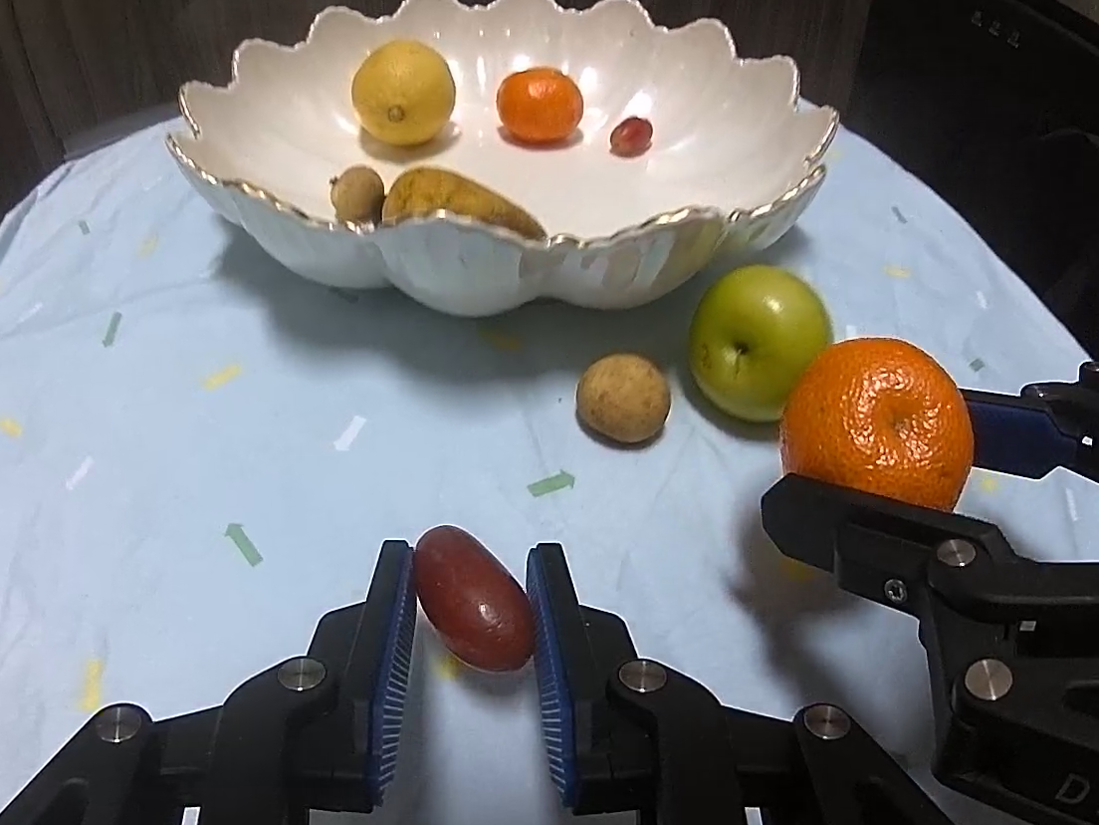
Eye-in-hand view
A tight bounding box around the lemon must grow to also include the small tan fruit at (624, 396). Which side edge has to be pushed outward, the left or right one?
A: right
B: left
A
To reach the lemon starting at the small tan fruit at (624, 396), which would be the wrong way to move in the image, right or left?
A: right
B: left
A
Standing equally far from each, which of the lemon or the small tan fruit at (624, 396) would call for the shorter focal length to fill the shot?
A: the small tan fruit
B: the lemon
B
Which would leave more of the scene visible when the robot holds it up to its camera, the small tan fruit at (624, 396) or the lemon?
A: the small tan fruit
B: the lemon
A
